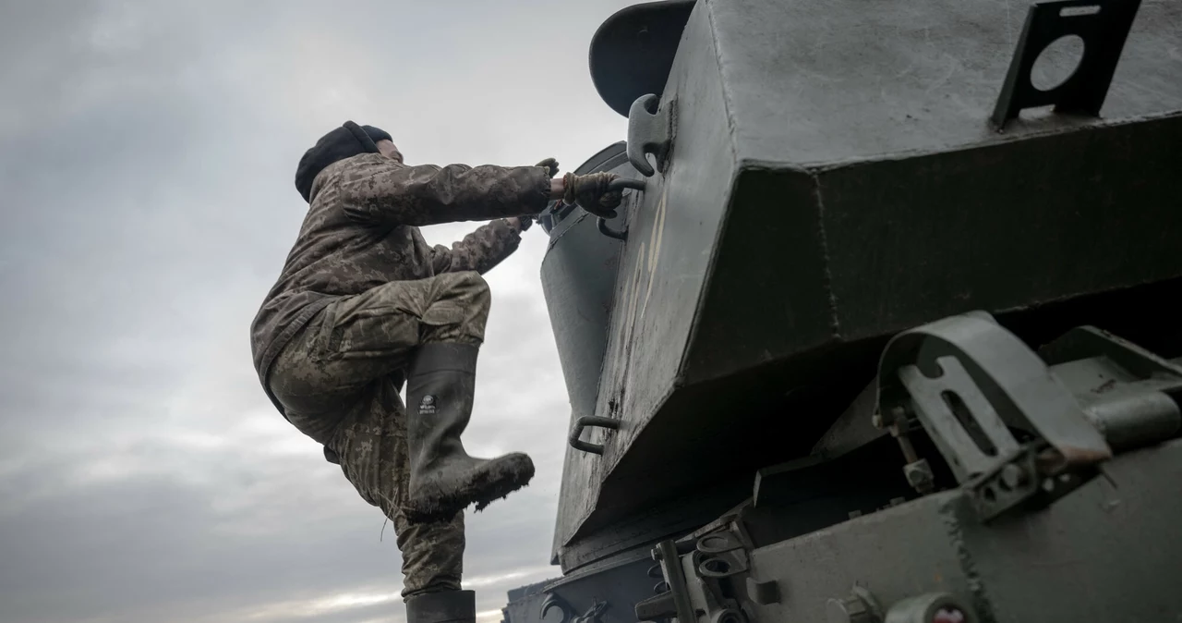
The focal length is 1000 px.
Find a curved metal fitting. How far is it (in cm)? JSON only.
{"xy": [648, 134], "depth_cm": 184.9}
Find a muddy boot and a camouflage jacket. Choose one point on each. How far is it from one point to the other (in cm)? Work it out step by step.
Muddy boot: at (441, 440), depth ~ 220.0 cm
Camouflage jacket: at (391, 234), depth ~ 259.7 cm
Difference in the image plane ~ 51.8 cm
Depth difference = 259.7 - 220.0 = 39.7 cm
Straight-line distance = sqrt(difference in the image plane**2 + depth difference**2) = sqrt(51.8**2 + 39.7**2) = 65.3 cm
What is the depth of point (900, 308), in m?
1.477
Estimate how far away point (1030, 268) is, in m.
1.497
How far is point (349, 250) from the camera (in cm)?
250.5
